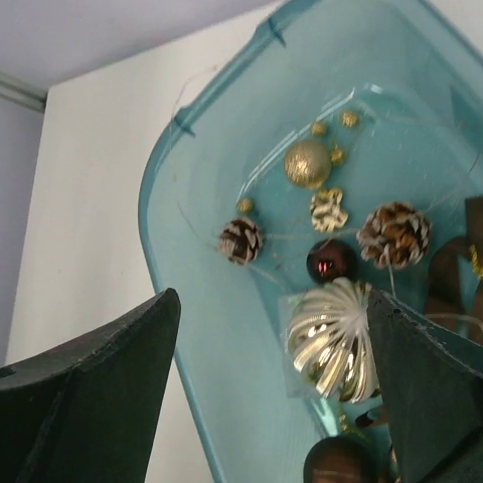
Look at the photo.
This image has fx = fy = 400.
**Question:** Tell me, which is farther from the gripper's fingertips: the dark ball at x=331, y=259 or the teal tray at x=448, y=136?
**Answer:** the teal tray

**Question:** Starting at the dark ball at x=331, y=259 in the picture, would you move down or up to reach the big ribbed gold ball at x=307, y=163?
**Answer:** up

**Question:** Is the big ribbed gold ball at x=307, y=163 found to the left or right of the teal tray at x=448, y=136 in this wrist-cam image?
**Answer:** left

